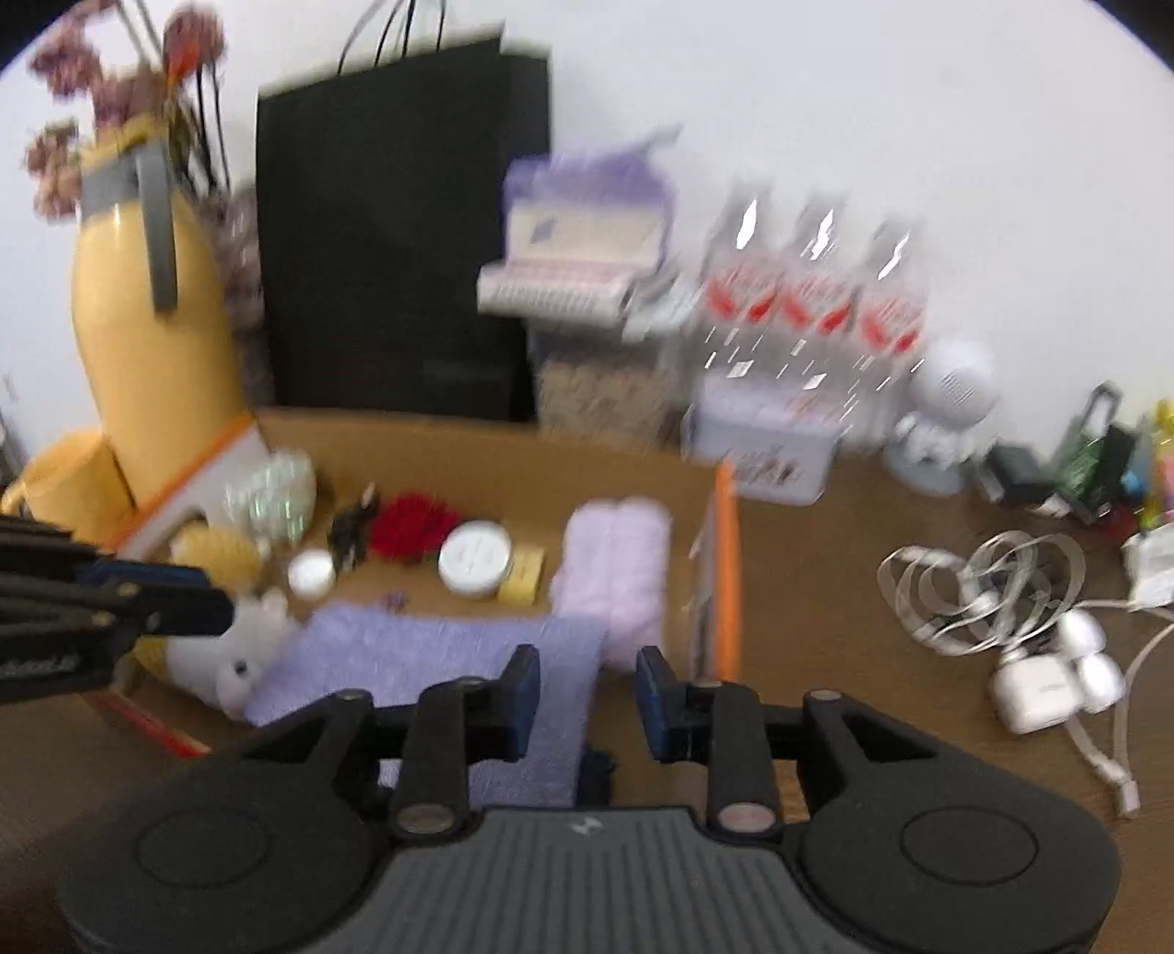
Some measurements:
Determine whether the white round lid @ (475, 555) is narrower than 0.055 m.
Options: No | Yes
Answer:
Yes
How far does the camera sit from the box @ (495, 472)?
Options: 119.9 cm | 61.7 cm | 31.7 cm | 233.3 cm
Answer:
31.7 cm
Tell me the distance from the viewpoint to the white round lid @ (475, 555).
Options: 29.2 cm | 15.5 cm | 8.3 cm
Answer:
29.2 cm
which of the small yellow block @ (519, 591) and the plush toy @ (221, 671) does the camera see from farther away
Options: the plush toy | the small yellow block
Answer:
the small yellow block
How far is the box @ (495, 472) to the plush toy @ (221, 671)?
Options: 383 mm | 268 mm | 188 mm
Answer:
188 mm
